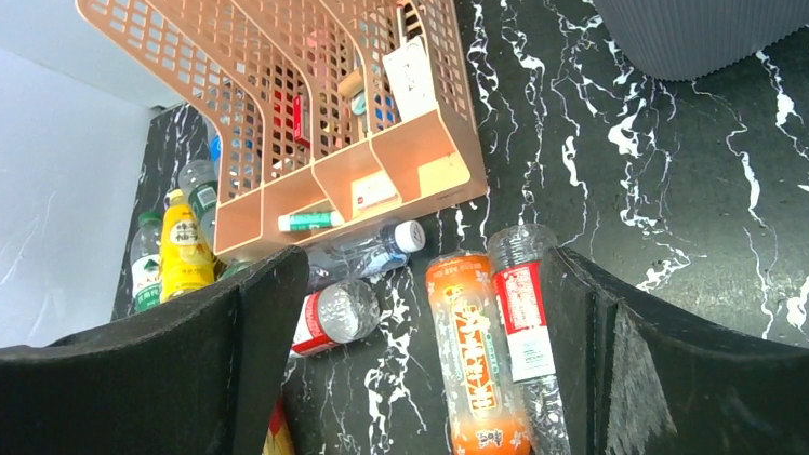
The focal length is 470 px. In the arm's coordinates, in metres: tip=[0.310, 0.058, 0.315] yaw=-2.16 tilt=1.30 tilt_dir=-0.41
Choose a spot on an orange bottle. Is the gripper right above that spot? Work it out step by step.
Orange bottle: at (487, 414)
Where the gripper would land: (626, 330)
Gap right in the image ≈ -0.103 m
Gap up in the image ≈ -0.063 m
Image right, in the arm's axes = (cos(yaw), sin(yaw)) = (cos(-2.16), sin(-2.16)) = (-0.556, -0.831)
Image up, in the arm's axes = (-sin(yaw), cos(yaw)) = (0.831, -0.556)
Move = gap right · image right + gap up · image up = -0.103 · (-0.556, -0.831) + (-0.063) · (0.831, -0.556) = (0.005, 0.121) m
Target = tip + move = (0.310, 0.058) + (0.005, 0.121) = (0.315, 0.179) m
Length of the move = √(0.005² + 0.121²) = 0.121 m
Lined up (within 0.02 m)? 0.121 ≥ 0.02, so no
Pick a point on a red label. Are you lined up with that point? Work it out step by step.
Red label: at (516, 281)
Where the gripper would land: (626, 330)
Gap right in the image ≈ -0.068 m
Gap up in the image ≈ 0.039 m
Image right, in the arm's axes = (cos(yaw), sin(yaw)) = (cos(-2.16), sin(-2.16)) = (-0.556, -0.831)
Image up, in the arm's axes = (-sin(yaw), cos(yaw)) = (0.831, -0.556)
Move = gap right · image right + gap up · image up = -0.068 · (-0.556, -0.831) + 0.039 · (0.831, -0.556) = (0.070, 0.035) m
Target = tip + move = (0.310, 0.058) + (0.070, 0.035) = (0.380, 0.093) m
Length of the move = √(0.070² + 0.035²) = 0.078 m
Lined up (within 0.02 m)? 0.078 ≥ 0.02, so no
